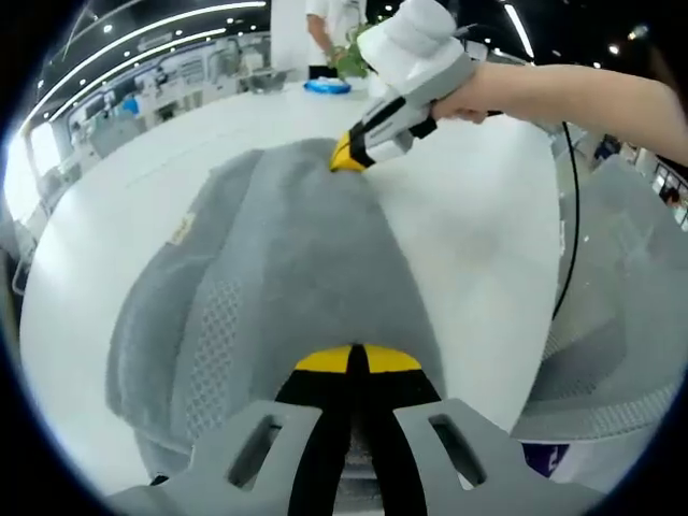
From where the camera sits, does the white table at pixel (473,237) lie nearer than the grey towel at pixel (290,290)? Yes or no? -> No
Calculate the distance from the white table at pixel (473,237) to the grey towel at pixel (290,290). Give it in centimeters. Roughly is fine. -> 17 centimeters
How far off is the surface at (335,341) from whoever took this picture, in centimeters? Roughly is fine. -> 12 centimeters
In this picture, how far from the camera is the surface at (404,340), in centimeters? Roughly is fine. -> 12 centimeters
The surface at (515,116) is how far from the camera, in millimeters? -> 123 millimeters
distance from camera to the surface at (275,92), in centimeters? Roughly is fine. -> 69 centimeters
